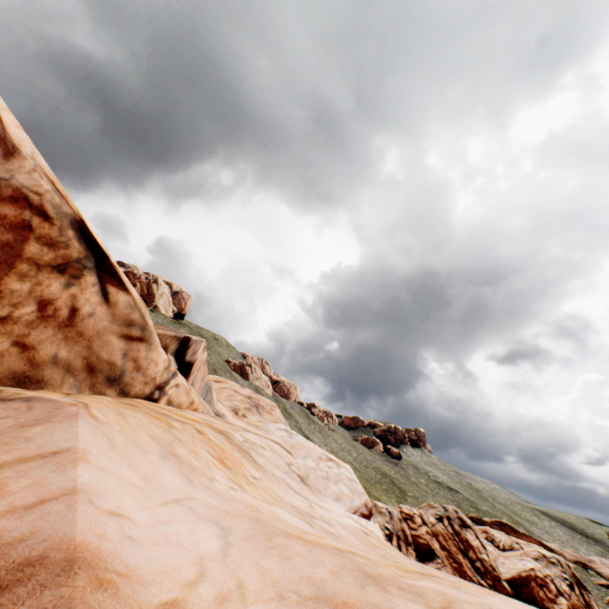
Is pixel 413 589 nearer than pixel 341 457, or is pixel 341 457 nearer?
pixel 413 589

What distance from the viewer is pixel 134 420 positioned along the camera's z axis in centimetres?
484

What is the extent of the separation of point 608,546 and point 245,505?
4578 inches

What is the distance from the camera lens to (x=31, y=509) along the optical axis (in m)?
2.12

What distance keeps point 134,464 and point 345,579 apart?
2.76m

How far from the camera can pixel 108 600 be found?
5.34ft

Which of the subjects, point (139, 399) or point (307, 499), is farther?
point (139, 399)

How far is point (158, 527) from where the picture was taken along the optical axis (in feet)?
8.96

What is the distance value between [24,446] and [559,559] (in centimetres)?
7181

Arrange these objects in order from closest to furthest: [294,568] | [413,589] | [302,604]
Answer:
[302,604] < [294,568] < [413,589]

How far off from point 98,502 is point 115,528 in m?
0.26

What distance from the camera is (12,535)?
1887 millimetres

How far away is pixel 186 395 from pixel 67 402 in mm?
4906

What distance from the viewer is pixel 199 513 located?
10.6 ft

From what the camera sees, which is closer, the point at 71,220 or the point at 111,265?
the point at 71,220

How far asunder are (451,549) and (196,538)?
184 feet

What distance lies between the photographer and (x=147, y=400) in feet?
24.6

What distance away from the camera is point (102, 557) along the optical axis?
1.89 meters

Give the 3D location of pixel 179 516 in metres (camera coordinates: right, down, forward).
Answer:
(-1.25, 2.11, 3.04)

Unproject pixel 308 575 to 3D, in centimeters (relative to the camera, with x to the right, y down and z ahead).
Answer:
(4, 238, 267)

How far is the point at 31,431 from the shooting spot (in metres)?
3.32

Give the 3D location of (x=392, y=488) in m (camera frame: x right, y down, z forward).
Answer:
(19.29, 40.36, 66.75)

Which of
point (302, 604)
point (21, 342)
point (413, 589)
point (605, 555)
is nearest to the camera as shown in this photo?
point (302, 604)
